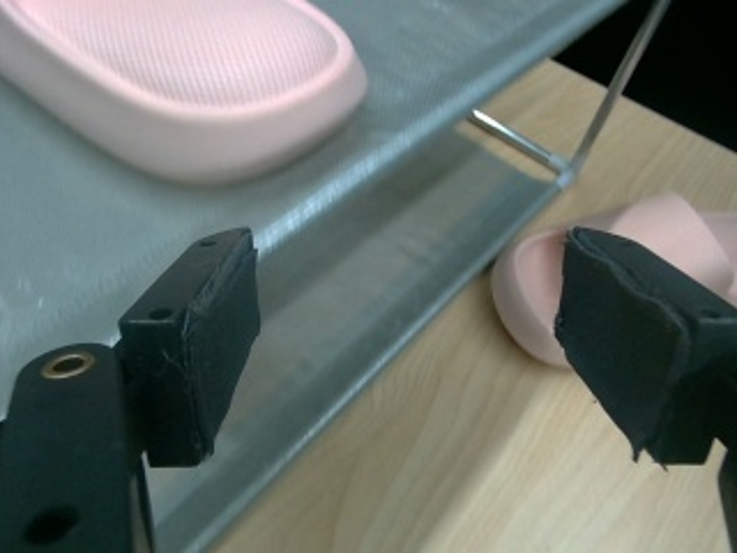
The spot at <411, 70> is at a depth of 19.4 centimetres.
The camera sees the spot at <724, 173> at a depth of 46.1 centimetres.
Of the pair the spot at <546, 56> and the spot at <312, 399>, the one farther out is the spot at <312, 399>.
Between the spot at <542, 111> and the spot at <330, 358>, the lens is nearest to the spot at <330, 358>.
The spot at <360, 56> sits 19.9 centimetres from the camera.
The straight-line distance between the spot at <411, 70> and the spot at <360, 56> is 2.2 centimetres.
